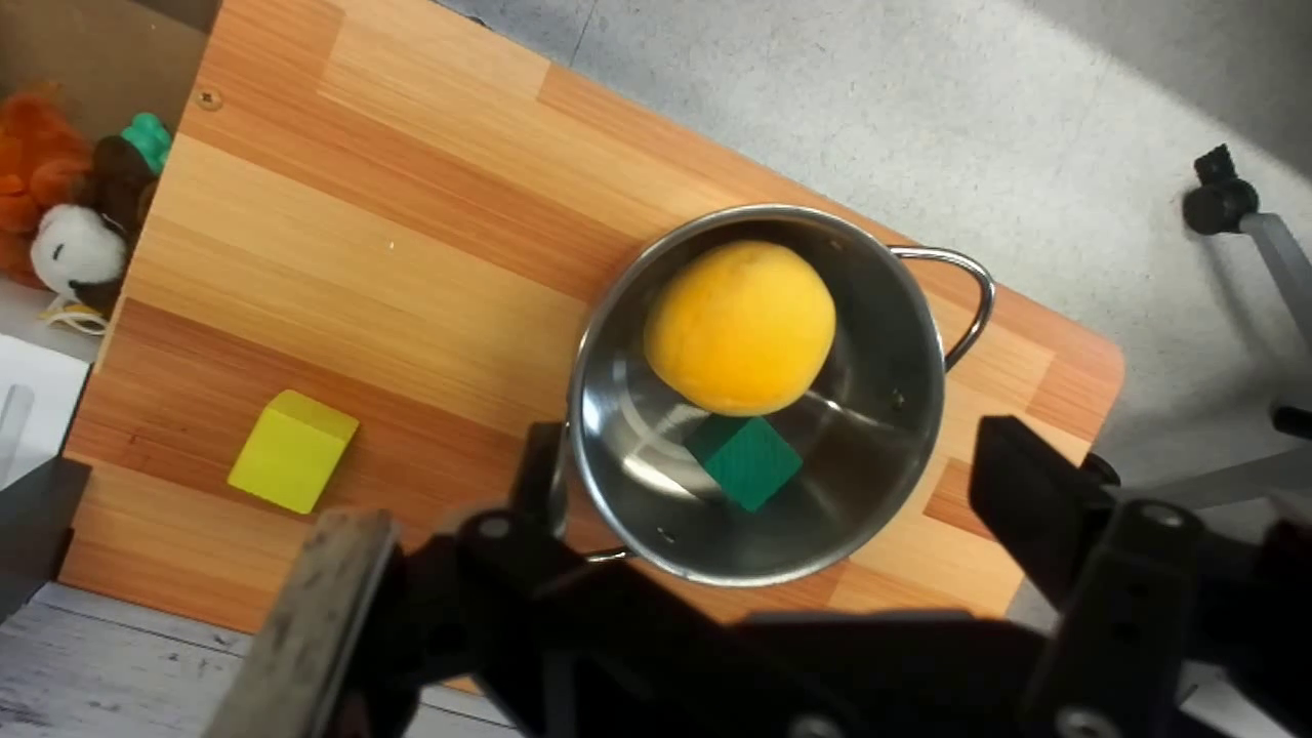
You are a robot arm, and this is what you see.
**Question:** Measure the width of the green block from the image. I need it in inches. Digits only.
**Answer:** 1.5

